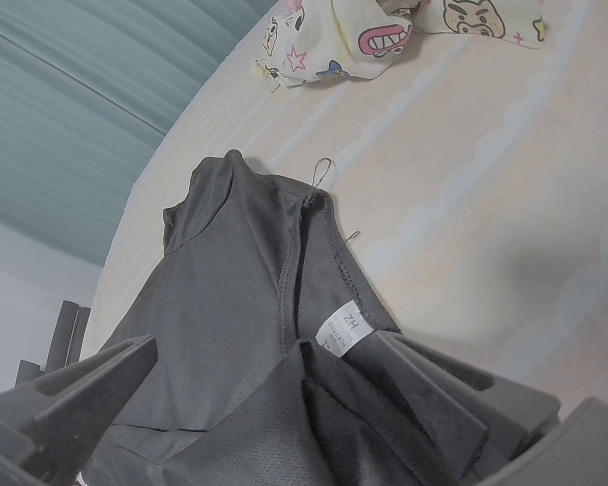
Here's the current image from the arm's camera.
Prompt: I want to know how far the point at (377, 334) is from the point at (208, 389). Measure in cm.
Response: 13.6

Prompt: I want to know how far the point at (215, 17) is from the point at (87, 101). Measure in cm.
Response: 98.0

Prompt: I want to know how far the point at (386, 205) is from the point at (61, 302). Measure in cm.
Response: 247.4

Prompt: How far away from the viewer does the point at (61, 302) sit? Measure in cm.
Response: 133.8

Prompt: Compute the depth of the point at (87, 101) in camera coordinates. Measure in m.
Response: 0.925

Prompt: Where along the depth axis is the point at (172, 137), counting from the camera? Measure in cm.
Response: 84.3

